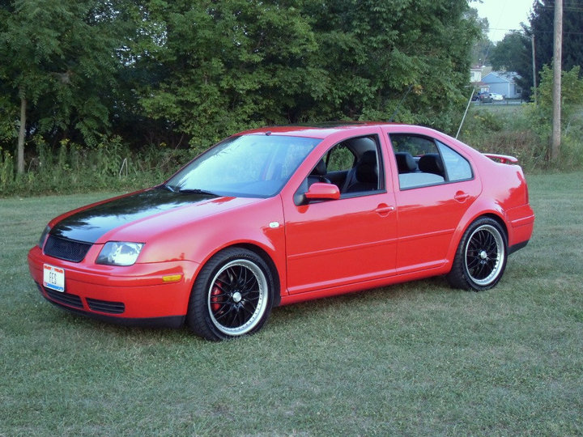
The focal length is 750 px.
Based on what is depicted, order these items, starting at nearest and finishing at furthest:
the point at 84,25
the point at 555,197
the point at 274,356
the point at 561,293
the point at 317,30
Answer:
1. the point at 274,356
2. the point at 561,293
3. the point at 555,197
4. the point at 84,25
5. the point at 317,30

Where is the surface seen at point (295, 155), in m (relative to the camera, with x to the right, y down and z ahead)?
(0.04, -0.50, 5.94)

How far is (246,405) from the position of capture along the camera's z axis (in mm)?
4070

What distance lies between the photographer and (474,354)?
16.1ft

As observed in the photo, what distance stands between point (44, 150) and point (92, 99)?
5.62 feet

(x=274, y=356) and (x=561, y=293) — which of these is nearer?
(x=274, y=356)

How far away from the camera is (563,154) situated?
2316cm

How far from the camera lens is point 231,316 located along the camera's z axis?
17.4ft

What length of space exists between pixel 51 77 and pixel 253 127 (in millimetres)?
5227

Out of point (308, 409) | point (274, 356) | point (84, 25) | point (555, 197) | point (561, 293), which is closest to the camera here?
point (308, 409)

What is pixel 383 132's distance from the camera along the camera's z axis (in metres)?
6.39

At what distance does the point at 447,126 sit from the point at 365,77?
3886 mm

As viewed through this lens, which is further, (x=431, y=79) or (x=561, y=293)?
(x=431, y=79)

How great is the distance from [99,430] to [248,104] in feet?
55.2

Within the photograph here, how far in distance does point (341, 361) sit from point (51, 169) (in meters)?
14.0

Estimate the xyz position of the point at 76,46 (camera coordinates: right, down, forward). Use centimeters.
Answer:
(-501, -401, 1747)

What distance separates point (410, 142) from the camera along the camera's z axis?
6762 mm

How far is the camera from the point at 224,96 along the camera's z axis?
19844 millimetres

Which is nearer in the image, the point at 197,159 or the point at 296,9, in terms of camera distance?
the point at 197,159

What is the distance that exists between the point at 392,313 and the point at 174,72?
14.6m

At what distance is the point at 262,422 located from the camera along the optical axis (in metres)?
3.86

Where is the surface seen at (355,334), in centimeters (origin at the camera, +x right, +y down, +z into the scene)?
(46, 83, 537)

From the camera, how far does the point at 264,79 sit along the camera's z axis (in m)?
19.8
